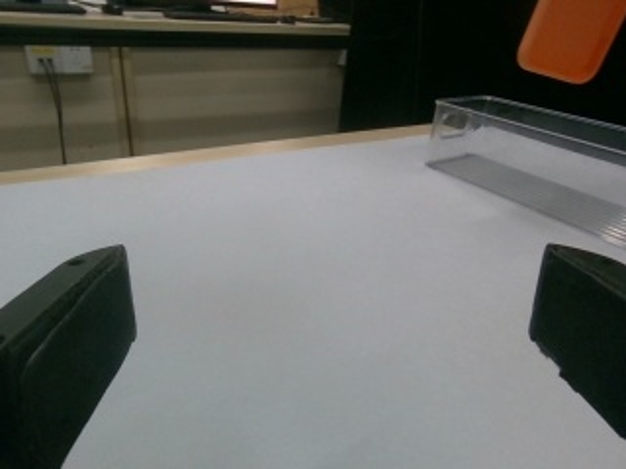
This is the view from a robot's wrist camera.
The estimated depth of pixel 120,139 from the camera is 55.8 inches.
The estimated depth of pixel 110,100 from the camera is 52.8 inches.
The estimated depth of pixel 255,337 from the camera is 8.7 inches.
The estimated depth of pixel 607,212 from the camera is 14.2 inches.
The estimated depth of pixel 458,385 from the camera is 8.2 inches.
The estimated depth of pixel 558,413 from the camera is 7.9 inches.
